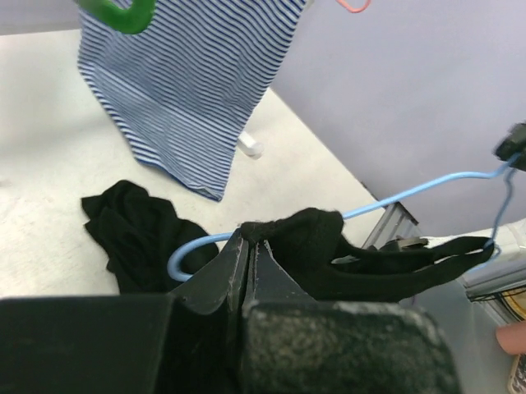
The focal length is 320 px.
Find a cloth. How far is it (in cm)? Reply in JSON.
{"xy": [179, 85], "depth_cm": 58.0}
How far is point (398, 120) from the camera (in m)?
0.75
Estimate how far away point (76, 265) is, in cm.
41.0
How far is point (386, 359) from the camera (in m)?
0.03
